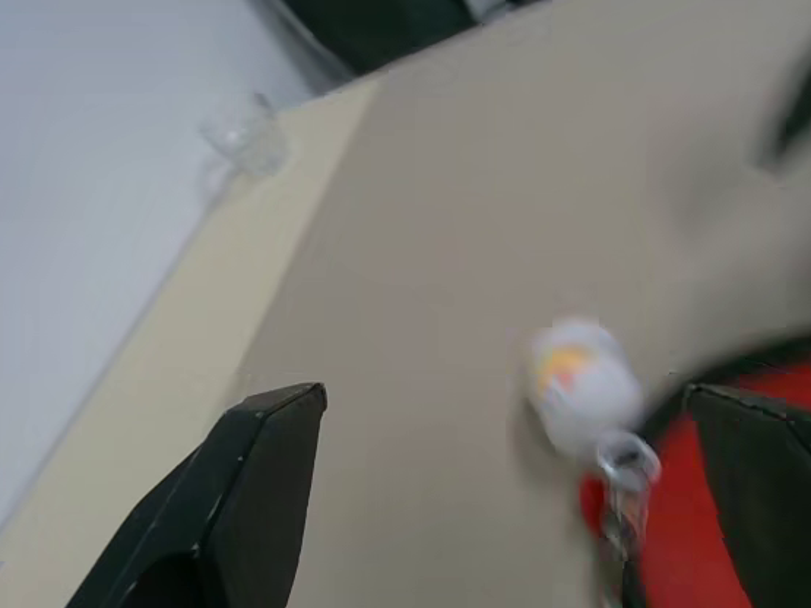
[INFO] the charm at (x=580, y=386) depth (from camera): 0.24 meters
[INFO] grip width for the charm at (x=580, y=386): 0.05 meters
